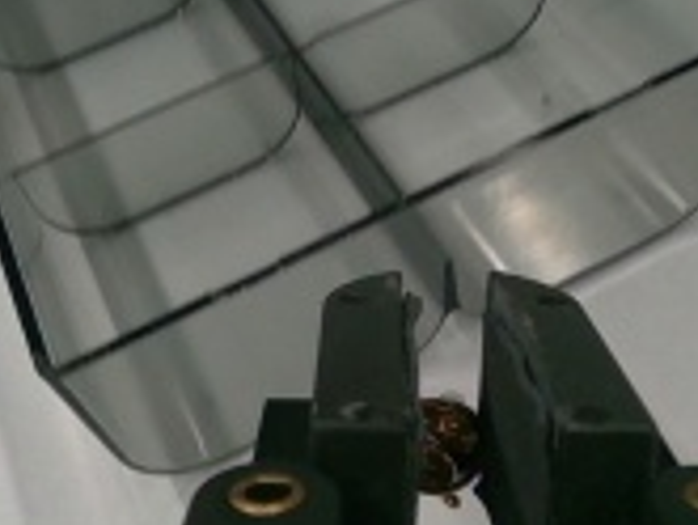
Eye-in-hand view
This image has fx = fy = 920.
Between the spot at pixel (x=6, y=10) and the spot at pixel (x=264, y=378), the one that comes first in depth is the spot at pixel (x=264, y=378).
Of the spot at pixel (x=382, y=19) and the spot at pixel (x=133, y=459), the one nearer the lens is the spot at pixel (x=133, y=459).
Subtracting the depth of the spot at pixel (x=645, y=383) from that of the spot at pixel (x=226, y=209) gives 3.6 centimetres.
